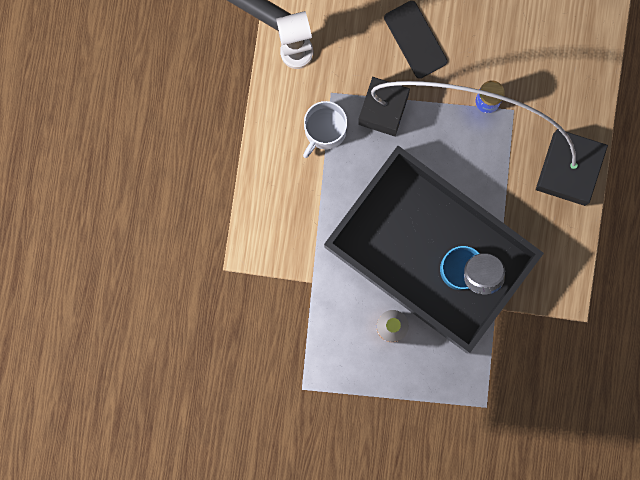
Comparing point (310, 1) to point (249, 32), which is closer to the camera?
point (310, 1)

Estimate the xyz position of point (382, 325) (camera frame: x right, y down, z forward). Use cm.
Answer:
(13.0, 17.7, 414.1)

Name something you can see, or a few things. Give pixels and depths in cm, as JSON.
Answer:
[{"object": "phone", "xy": [415, 39], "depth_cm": 431.5}]

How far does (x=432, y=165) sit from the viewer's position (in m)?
4.304

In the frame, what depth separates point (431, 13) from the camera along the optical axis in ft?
14.195

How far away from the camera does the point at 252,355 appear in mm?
5051

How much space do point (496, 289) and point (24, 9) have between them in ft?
5.362

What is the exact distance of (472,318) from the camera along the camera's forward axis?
4.278m

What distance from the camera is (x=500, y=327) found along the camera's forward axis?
5046mm

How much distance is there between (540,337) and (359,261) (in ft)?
2.989

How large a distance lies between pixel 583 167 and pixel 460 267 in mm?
339

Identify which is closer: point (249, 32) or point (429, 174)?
point (429, 174)

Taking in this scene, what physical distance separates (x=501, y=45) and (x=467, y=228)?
1.327 feet

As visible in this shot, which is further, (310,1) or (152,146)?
(152,146)

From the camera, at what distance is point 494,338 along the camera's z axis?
5044 mm

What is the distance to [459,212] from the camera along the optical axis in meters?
4.293

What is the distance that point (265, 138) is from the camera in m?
4.315

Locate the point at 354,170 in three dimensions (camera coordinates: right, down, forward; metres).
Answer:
(0.074, -0.150, 4.305)
